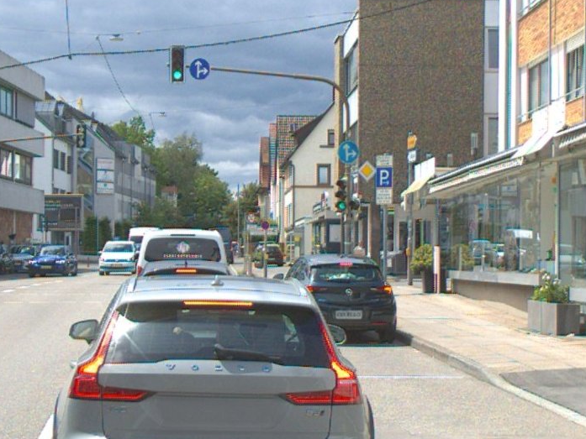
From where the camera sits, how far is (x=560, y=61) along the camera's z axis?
34.4 meters

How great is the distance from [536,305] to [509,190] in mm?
10928

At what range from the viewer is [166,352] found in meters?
7.51

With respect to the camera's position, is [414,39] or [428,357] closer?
[428,357]

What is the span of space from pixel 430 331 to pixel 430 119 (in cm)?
3215

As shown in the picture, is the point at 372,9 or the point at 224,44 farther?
the point at 372,9

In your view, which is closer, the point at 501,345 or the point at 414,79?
the point at 501,345

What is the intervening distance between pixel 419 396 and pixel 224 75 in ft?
75.8

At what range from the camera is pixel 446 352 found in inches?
804

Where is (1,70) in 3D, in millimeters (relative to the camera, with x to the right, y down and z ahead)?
(-17008, -8242, 78657)

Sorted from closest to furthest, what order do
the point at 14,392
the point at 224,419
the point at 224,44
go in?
the point at 224,419 → the point at 14,392 → the point at 224,44

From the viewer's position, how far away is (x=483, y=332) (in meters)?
23.7

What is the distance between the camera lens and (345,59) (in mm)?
64644

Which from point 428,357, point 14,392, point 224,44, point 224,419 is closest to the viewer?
point 224,419

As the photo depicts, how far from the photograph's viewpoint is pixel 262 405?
285 inches

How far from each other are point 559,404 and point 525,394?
1144mm

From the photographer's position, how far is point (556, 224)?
2913cm

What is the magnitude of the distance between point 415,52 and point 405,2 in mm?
1947

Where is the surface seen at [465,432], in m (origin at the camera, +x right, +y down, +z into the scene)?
(1.62, 1.92, 12.80)

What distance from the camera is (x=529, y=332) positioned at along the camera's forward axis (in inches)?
921

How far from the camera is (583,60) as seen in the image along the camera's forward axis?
1302 inches

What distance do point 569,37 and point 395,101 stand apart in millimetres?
22114

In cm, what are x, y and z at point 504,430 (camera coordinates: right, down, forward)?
(203, 193, 1306)
